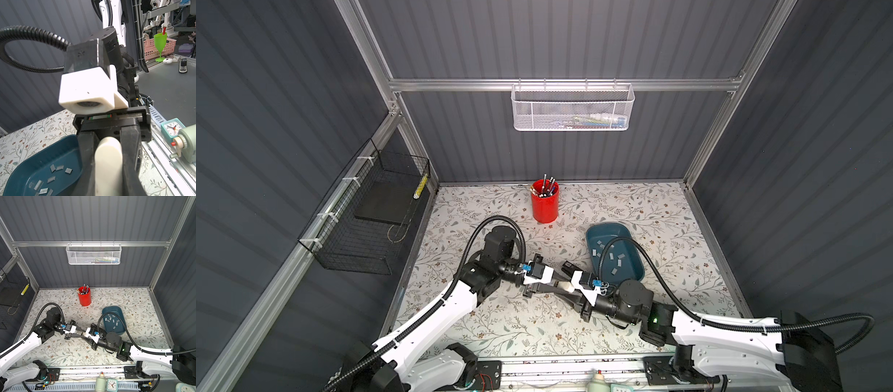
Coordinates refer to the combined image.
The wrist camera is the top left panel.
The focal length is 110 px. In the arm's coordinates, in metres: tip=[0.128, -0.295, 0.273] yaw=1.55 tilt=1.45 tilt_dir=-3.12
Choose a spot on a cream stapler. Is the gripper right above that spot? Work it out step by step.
Cream stapler: at (108, 161)
Where the gripper would land: (107, 161)
Error right in the image ≈ 0.004 m
Error up in the image ≈ -0.005 m
Image right, in the arm's axes = (cos(yaw), sin(yaw)) = (cos(1.55), sin(1.55)) = (0.021, 1.000)
Image up, in the arm's axes = (-sin(yaw), cos(yaw)) = (-1.000, 0.021)
Move = error right * image right + error up * image up = 0.004 * (0.021, 1.000) + (-0.005) * (-1.000, 0.021) = (0.005, 0.004) m
New position = tip + move = (0.128, -0.295) + (0.005, 0.004) = (0.133, -0.291) m
Distance to move = sqrt(0.005^2 + 0.004^2) = 0.006 m
Lined up (within 0.02 m)? 0.006 < 0.02, so yes
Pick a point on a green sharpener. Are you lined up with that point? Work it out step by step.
Green sharpener: at (195, 142)
Where the gripper would land: (107, 161)
Error right in the image ≈ 0.154 m
Error up in the image ≈ 0.108 m
Image right, in the arm's axes = (cos(yaw), sin(yaw)) = (cos(1.55), sin(1.55)) = (0.021, 1.000)
Image up, in the arm's axes = (-sin(yaw), cos(yaw)) = (-1.000, 0.021)
Move = error right * image right + error up * image up = 0.154 * (0.021, 1.000) + 0.108 * (-1.000, 0.021) = (-0.105, 0.156) m
New position = tip + move = (0.128, -0.295) + (-0.105, 0.156) = (0.023, -0.139) m
Distance to move = sqrt((-0.105)^2 + 0.156^2) = 0.188 m
Lined up (within 0.02 m)? 0.188 >= 0.02, so no
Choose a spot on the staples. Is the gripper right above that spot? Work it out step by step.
Staples: at (53, 169)
Where the gripper would land: (107, 161)
Error right in the image ≈ -0.286 m
Error up in the image ≈ 0.142 m (as if seen from straight overhead; perspective puts the point's pixel below the landing spot)
Image right, in the arm's axes = (cos(yaw), sin(yaw)) = (cos(1.55), sin(1.55)) = (0.021, 1.000)
Image up, in the arm's axes = (-sin(yaw), cos(yaw)) = (-1.000, 0.021)
Move = error right * image right + error up * image up = -0.286 * (0.021, 1.000) + 0.142 * (-1.000, 0.021) = (-0.148, -0.283) m
New position = tip + move = (0.128, -0.295) + (-0.148, -0.283) = (-0.020, -0.578) m
Distance to move = sqrt((-0.148)^2 + (-0.283)^2) = 0.319 m
Lined up (within 0.02 m)? 0.319 >= 0.02, so no
